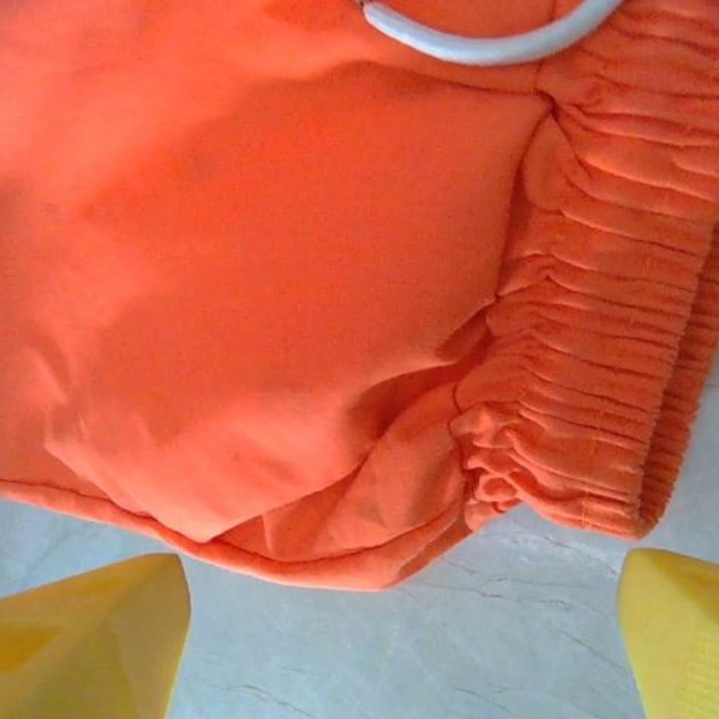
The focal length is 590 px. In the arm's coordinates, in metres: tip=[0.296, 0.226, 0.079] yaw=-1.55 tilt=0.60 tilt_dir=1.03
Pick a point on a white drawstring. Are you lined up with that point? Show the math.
White drawstring: at (489, 51)
Going straight down, the gripper lands at: (502, 490)
Offset right in the image ≈ -0.001 m
Offset up in the image ≈ 0.091 m
Image right, in the arm's axes = (cos(yaw), sin(yaw)) = (cos(-1.55), sin(-1.55)) = (0.021, -1.000)
Image up, in the arm's axes = (-sin(yaw), cos(yaw)) = (1.000, 0.021)
Move = offset right × image right + offset up × image up = -0.001 × (0.021, -1.000) + 0.091 × (1.000, 0.021) = (0.091, 0.003) m
Goal = tip + move = (0.296, 0.226) + (0.091, 0.003) = (0.387, 0.229) m
Length of the move = √(0.091² + 0.003²) = 0.091 m
Lined up (within 0.02 m)? 0.091 ≥ 0.02, so no
